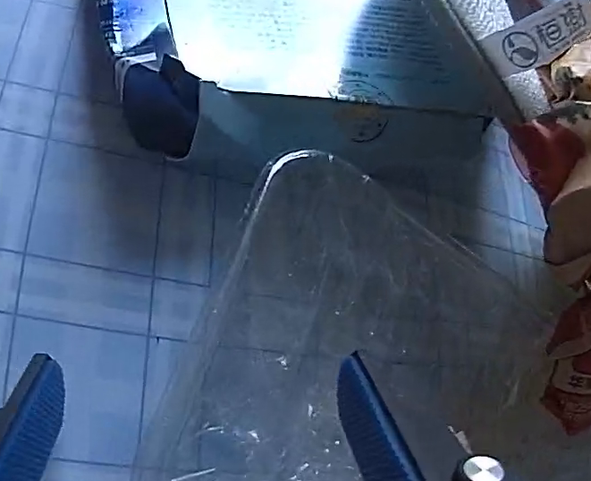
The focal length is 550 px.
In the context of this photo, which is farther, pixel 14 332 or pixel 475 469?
pixel 14 332

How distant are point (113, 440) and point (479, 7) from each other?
0.166 meters

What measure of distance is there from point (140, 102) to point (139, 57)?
0.040ft

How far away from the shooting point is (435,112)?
0.171 metres

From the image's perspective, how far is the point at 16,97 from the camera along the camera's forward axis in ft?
0.449

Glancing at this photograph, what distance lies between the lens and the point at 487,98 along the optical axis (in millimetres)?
166

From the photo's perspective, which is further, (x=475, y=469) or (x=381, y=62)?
(x=381, y=62)

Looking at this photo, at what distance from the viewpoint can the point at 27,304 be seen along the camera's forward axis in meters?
0.123

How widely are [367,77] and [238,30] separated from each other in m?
0.042

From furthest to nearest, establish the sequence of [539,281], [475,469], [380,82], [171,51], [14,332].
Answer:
[539,281] > [380,82] > [171,51] > [14,332] > [475,469]

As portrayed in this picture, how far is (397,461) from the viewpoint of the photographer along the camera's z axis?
8.4cm

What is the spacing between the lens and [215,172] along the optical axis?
0.532 ft

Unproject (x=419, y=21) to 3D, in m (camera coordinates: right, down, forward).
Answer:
(0.048, -0.079, 0.189)

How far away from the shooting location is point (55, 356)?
122 mm

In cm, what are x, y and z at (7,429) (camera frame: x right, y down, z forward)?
(-4.8, 3.3, 8.0)

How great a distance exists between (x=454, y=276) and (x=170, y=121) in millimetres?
121

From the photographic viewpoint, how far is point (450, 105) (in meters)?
0.173

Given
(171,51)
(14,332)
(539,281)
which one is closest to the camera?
(14,332)

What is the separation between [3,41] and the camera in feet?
0.458

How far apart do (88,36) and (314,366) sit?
122 millimetres

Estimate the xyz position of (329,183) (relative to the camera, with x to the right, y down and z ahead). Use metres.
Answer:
(0.012, -0.019, 0.184)

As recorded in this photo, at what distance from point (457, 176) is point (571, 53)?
0.078 meters
